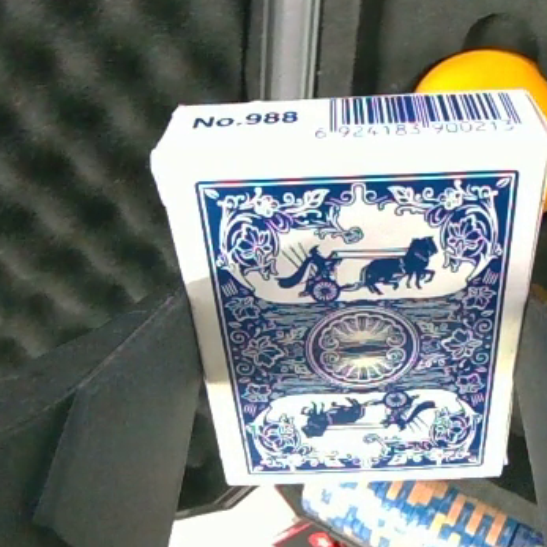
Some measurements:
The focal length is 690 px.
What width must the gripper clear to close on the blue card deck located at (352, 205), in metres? about 0.064 metres
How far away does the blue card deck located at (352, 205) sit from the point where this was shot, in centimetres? about 12.0 centimetres
